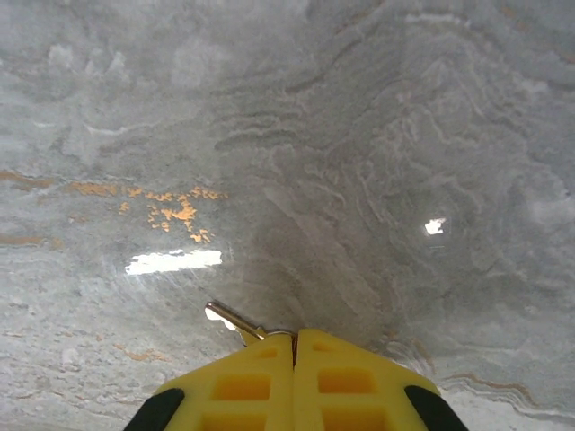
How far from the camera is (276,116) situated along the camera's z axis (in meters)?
0.07

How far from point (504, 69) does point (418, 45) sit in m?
0.02

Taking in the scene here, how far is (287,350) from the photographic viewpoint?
0.08m

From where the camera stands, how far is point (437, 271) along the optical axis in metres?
0.08

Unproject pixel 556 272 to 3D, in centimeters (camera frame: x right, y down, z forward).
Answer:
(5.9, 1.3, 7.7)

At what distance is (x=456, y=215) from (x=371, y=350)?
1.66 inches

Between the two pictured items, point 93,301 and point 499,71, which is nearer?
point 499,71

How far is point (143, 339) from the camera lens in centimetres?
9.5

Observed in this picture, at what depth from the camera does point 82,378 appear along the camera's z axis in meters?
0.10

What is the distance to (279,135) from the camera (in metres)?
0.07

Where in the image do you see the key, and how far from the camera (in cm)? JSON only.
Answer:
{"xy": [230, 318], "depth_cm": 9.0}

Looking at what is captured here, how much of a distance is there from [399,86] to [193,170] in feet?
0.14

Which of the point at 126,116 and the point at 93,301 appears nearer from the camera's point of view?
the point at 126,116

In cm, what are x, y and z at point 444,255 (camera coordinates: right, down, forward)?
(3.4, 0.9, 7.7)

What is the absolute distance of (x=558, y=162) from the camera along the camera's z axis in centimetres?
6.8

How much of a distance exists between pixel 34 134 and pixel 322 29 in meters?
0.06

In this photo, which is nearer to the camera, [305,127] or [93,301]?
[305,127]

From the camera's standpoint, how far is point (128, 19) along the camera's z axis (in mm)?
65
